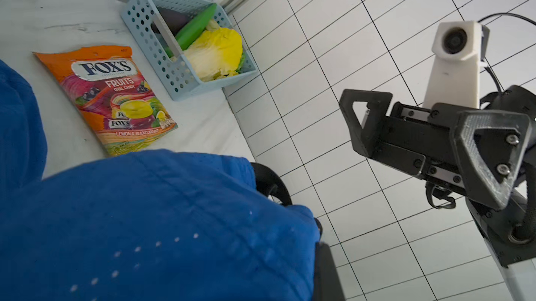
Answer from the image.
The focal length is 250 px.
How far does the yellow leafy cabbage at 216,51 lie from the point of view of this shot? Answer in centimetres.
57.7
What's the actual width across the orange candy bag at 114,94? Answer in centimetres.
11.6
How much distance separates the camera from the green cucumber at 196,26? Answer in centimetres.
60.7
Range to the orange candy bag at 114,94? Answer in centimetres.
37.5
